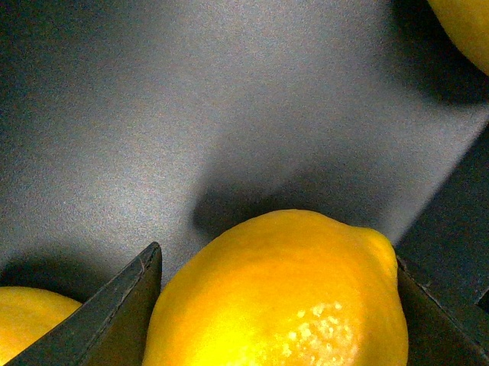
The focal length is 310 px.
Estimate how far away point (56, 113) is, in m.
0.109
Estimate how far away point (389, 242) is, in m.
0.090
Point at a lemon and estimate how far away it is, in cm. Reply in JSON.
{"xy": [282, 283], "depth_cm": 6.5}
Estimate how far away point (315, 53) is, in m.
0.098
